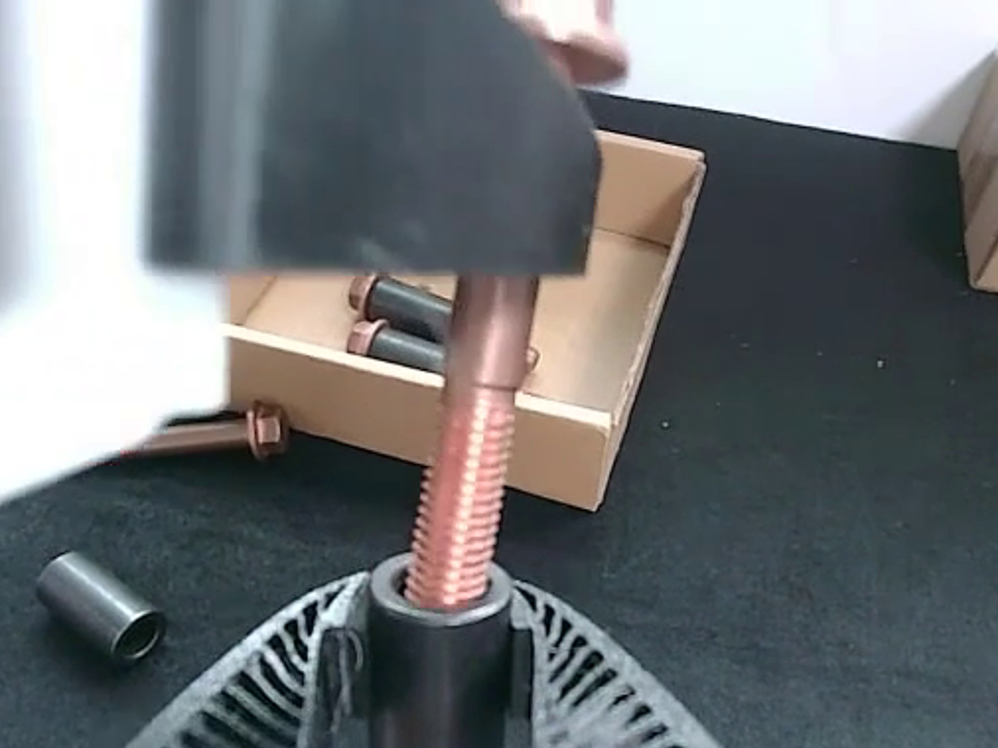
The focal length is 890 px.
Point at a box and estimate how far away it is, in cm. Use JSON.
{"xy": [596, 377], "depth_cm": 33.0}
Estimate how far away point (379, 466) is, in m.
0.305
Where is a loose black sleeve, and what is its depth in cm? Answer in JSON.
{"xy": [99, 606], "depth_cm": 24.8}
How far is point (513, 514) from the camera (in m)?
0.294
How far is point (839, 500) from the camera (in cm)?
29.8
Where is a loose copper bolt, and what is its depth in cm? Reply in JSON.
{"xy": [221, 437], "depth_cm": 30.1}
